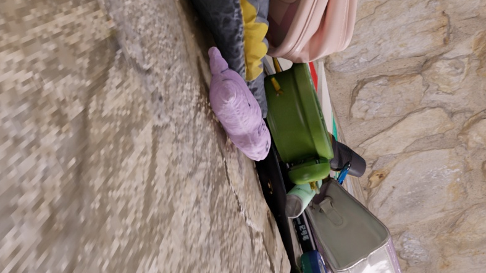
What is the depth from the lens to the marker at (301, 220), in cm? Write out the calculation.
Edges: (279, 161), (310, 251)
Real size across the line of sight ≈ 12.2 cm
Size in pixels = √((310 - 279)² + (251 - 161)²) = 95 px
Focal length ≈ 570 px
Depth = focal length · real size / size in pixels = 570 · 12.2 / 95 = 73.2 cm
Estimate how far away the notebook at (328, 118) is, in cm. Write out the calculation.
Edges: (319, 60), (337, 176)
Real size across the line of sight ≈ 19.3 cm
Size in pixels = √((337 - 319)² + (176 - 60)²) = 117 px
Depth = focal length · real size / size in pixels = 570 · 19.3 / 117 = 94.0 cm
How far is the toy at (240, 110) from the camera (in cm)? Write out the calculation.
Edges: (208, 50), (268, 152)
Real size across the line of sight ≈ 10.8 cm
Size in pixels = √((268 - 208)² + (152 - 50)²) = 118 px
Depth = focal length · real size / size in pixels = 570 · 10.8 / 118 = 52.2 cm
